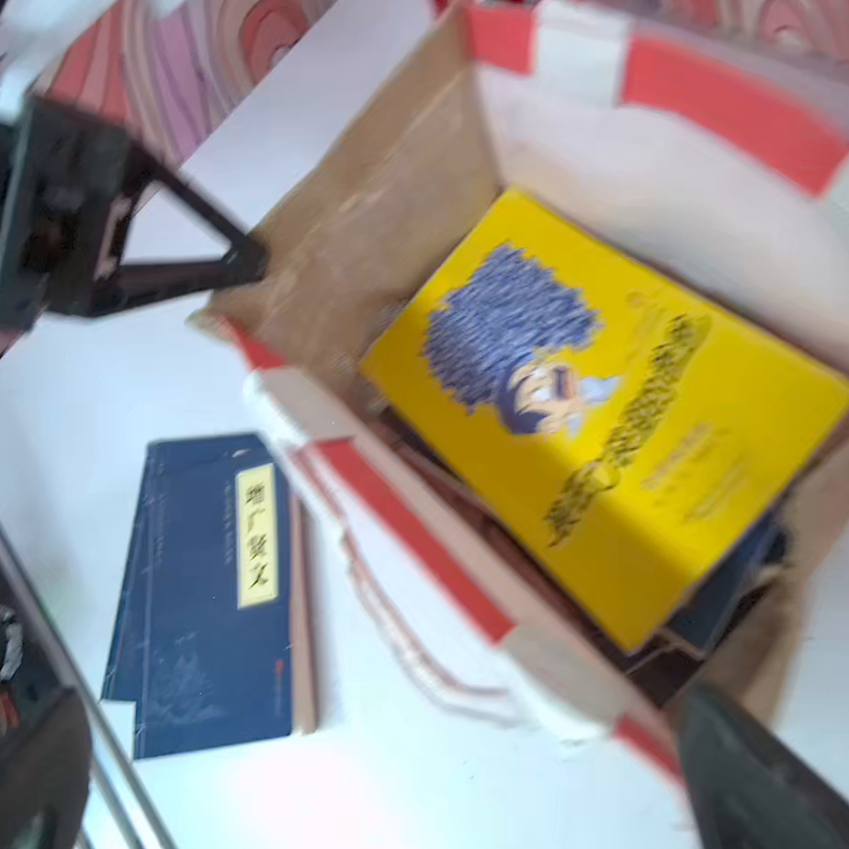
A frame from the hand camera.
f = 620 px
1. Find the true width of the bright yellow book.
about 0.147 m
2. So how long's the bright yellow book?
about 0.207 m
